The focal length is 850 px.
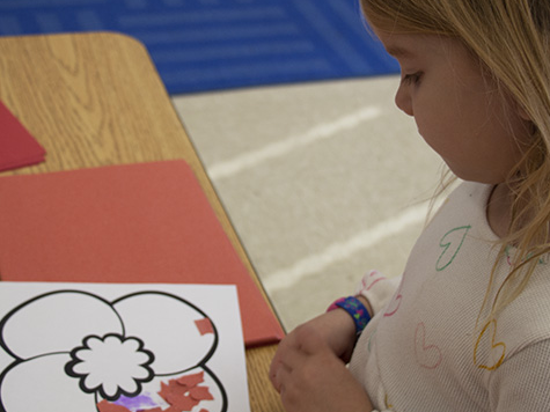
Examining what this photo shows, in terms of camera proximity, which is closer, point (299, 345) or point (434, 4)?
point (434, 4)

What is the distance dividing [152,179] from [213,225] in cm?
9

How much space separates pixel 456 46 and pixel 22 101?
24.2 inches

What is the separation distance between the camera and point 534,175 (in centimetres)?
56

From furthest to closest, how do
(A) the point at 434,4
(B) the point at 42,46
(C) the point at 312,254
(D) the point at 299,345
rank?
1. (C) the point at 312,254
2. (B) the point at 42,46
3. (D) the point at 299,345
4. (A) the point at 434,4

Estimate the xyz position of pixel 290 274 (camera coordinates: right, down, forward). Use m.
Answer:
(0.03, 0.15, 1.85)

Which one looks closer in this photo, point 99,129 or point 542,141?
point 542,141

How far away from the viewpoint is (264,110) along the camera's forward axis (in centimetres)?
233

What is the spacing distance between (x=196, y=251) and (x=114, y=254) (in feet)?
0.26

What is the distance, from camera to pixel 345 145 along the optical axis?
225cm

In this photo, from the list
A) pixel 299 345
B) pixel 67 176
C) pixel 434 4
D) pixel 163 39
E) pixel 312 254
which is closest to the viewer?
pixel 434 4

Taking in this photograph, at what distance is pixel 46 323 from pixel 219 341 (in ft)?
0.48

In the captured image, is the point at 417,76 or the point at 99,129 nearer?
the point at 417,76

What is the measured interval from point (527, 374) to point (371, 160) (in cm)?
169

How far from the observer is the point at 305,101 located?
94.2 inches

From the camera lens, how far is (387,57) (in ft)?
8.64

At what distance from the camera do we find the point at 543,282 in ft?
1.85

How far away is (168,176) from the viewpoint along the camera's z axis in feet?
3.01

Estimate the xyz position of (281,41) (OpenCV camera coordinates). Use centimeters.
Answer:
(2, -51, 265)

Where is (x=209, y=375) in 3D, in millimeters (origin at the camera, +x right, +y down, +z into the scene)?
(-55, 141, 709)

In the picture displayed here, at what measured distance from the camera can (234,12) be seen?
274 centimetres

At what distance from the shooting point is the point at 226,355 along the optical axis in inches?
28.7

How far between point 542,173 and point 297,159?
1626 millimetres
